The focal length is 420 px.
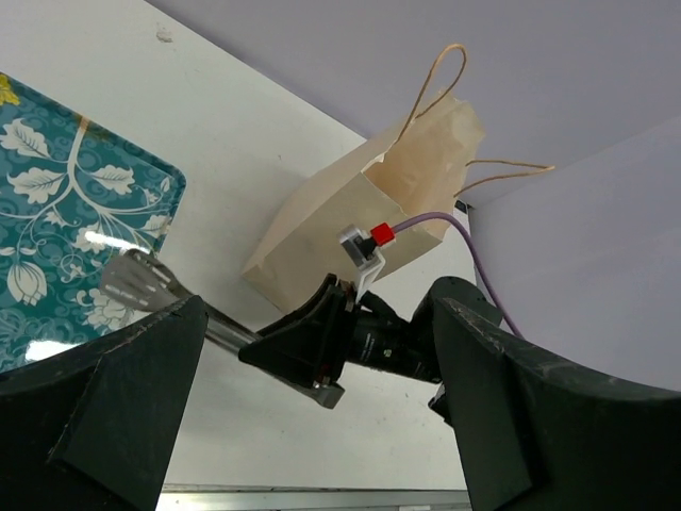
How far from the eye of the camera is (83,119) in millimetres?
548

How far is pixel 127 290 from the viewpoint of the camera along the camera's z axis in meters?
0.413

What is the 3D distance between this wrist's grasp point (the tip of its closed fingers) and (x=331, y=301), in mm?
241

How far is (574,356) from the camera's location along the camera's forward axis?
863mm

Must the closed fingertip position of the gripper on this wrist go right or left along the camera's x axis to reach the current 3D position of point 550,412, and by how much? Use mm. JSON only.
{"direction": "right", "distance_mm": 42}

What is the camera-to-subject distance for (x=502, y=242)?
3.558 feet

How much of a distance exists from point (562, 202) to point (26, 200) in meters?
1.036

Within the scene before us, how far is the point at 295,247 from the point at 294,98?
1.448 feet

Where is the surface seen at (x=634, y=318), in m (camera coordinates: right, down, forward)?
(0.583, 0.114, 0.796)

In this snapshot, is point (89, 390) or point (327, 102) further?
point (327, 102)

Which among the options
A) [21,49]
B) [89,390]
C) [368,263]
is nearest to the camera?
[89,390]

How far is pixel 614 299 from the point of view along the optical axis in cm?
83.5

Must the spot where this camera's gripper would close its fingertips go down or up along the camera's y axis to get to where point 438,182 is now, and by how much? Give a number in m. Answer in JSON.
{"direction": "up", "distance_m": 0.116}

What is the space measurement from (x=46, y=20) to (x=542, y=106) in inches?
34.25

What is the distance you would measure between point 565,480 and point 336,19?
784 millimetres

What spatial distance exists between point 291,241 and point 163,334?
400mm

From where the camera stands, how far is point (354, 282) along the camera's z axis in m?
0.426

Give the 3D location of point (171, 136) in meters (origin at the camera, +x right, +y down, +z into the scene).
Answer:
(-0.243, -0.186, 0.629)

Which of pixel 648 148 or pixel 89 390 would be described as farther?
pixel 648 148

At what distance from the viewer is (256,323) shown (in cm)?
61.8

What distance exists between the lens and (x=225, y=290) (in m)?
0.603

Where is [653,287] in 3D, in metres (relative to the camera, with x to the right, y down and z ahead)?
(0.614, 0.054, 0.788)

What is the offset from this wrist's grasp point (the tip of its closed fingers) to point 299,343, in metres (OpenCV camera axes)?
(-0.026, 0.064, 0.253)

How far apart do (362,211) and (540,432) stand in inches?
15.06

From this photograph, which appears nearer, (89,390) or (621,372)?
(89,390)

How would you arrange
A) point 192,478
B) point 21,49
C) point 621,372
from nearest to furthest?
point 192,478 < point 21,49 < point 621,372

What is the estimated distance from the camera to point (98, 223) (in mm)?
519
